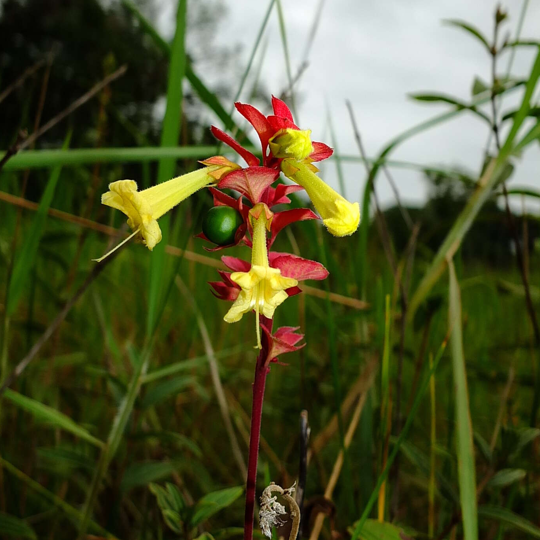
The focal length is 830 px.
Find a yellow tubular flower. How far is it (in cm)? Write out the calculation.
Position in the image: (259, 278)
Opposite edges: (257, 347), (264, 205)
Size in pixels = sqrt((264 - 257)**2 + (347 - 205)**2) = 142 px
Actual size ~ 4.5 cm
Depth = focal length * actual size / size in pixels = 830 * 4.5 / 142 = 26.3 cm
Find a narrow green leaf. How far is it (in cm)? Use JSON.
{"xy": [172, 124], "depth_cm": 44.5}
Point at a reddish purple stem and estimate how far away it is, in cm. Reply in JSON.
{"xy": [251, 475], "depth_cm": 26.2}
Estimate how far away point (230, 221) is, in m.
0.266
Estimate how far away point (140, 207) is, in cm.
28.3
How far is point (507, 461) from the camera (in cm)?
40.7
